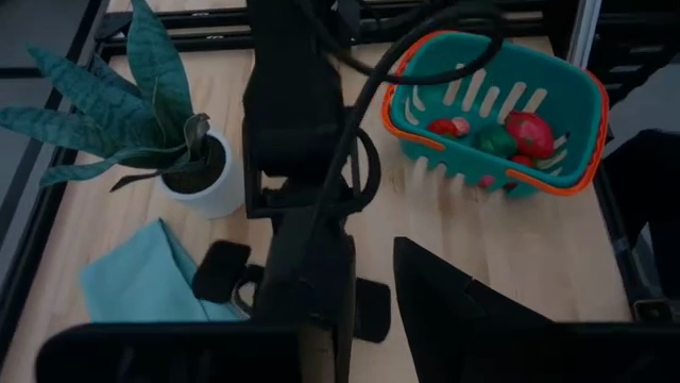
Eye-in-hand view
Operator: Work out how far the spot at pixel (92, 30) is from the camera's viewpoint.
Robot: 188.3 cm.
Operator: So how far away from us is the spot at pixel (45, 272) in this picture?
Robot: 44.3 cm.
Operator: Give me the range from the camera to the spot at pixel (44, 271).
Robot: 44.3 cm.
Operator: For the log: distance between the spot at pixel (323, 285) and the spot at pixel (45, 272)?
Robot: 54.0 cm.
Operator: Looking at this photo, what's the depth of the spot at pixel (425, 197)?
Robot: 45.2 cm.
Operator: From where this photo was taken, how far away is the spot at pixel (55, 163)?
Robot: 49.0 cm.
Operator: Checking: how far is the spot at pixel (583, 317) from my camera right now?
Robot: 38.5 cm.
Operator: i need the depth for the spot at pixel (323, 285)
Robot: 7.1 cm.
